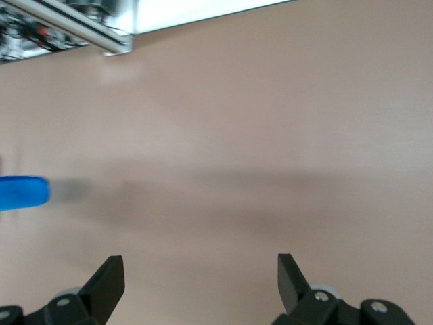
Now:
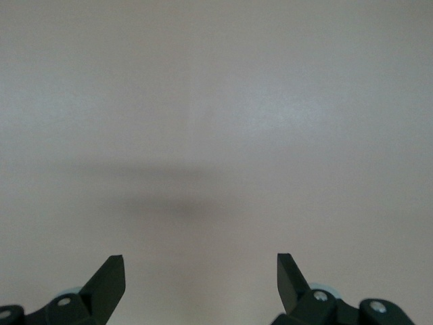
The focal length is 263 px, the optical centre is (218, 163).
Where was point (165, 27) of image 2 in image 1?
[269, 100]
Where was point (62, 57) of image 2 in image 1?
[166, 138]
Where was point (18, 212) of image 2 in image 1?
hidden
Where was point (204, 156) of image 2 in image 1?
[318, 257]
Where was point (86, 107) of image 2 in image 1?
[185, 188]
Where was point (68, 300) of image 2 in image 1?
on the gripper
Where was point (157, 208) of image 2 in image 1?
[256, 313]
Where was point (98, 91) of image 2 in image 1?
[197, 171]
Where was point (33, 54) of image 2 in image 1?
[143, 136]
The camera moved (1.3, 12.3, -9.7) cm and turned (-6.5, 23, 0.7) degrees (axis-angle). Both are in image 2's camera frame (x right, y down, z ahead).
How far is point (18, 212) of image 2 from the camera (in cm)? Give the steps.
Same point in image 1: hidden, so can't triangulate
Depth: about 63.6 cm
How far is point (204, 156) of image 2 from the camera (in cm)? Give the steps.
Same point in image 1: (318, 257)
Lens distortion: small
Without the rotation = (318, 257) rotated by (6.5, -23, -0.7) degrees = (207, 219)
Disparity in y = 219 - 156 = 63 px
Pixels from centre = 219 - 163 = 56 px
Depth = (focal length * move down - pixels from centre * move ahead) / disparity = (263 * 12.3 - 56 * (-9.7)) / 63 = (3234.9 - (-543.2)) / 63 = 3778.1 / 63 = 60.0 cm
